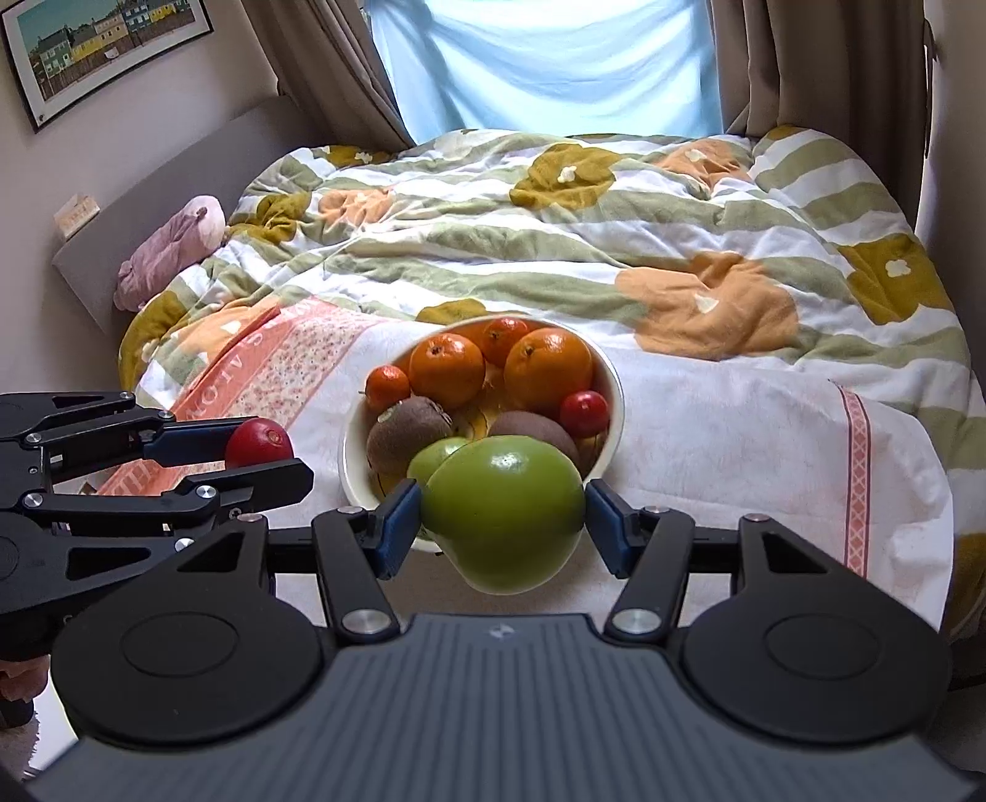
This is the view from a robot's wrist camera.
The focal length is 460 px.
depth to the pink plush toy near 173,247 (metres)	0.99
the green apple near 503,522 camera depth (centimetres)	12
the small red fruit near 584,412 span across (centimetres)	3
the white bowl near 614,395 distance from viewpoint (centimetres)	29
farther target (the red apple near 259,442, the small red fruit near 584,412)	small red fruit
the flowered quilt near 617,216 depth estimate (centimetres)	78
